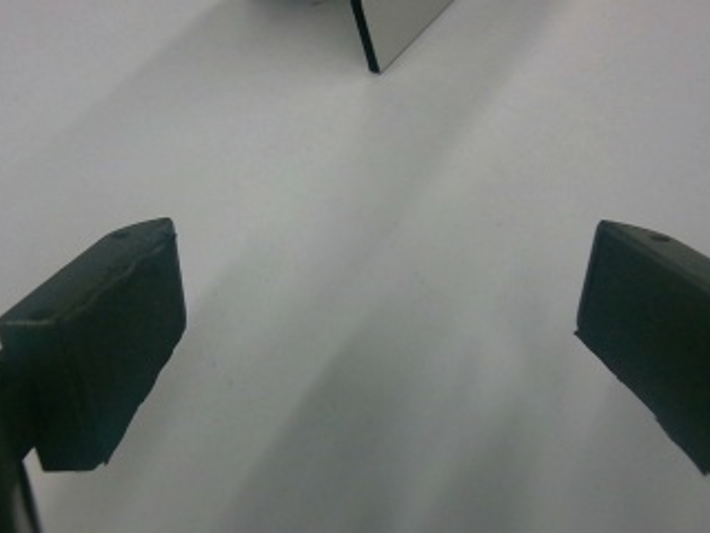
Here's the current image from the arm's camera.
Query: Estimate depth: the spot at pixel (469, 176). In centimeters, please. Answer in JSON.
Result: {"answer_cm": 16.0}
Query: Find the distance between the spot at pixel (258, 163) and the camera. In centimeters, please. Answer in JSON.
Result: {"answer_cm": 17.3}
Query: How far would I have to move to get from the spot at pixel (398, 152) to the spot at pixel (469, 176) in a straight line in centimeters? Answer in JSON.
Result: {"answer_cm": 2.6}
Query: Using depth, how far is the spot at pixel (56, 320) from the spot at pixel (258, 163) in centimeters? Answer in JSON.
Result: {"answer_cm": 11.9}
Query: How much distance lies between the spot at pixel (7, 252) and the spot at pixel (167, 340), point to point in centimeters? Answer in JSON.
Result: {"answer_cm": 11.3}
Query: Of the spot at pixel (258, 87) and the spot at pixel (398, 152), which one is farther from the camera? Answer in JSON.
Result: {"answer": "spot at pixel (258, 87)"}
Query: How far is the spot at pixel (167, 340) from me, looking through this camera in centimeters? Answer in JSON.
Result: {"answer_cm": 8.9}
Query: From this vantage point, how far off is the spot at pixel (56, 320) in centimeters? Answer in JSON.
Result: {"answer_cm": 6.2}
